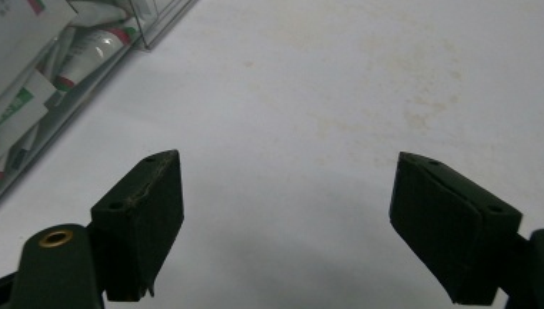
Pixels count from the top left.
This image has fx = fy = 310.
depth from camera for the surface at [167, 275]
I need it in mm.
I'd say 121 mm.

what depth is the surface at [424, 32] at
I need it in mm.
Its depth is about 218 mm.

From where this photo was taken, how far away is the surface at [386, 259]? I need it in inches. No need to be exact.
It's about 5 in away.

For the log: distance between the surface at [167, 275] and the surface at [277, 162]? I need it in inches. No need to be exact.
That's roughly 3 in.

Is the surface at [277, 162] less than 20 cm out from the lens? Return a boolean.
True

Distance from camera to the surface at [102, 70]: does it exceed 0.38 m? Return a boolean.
False

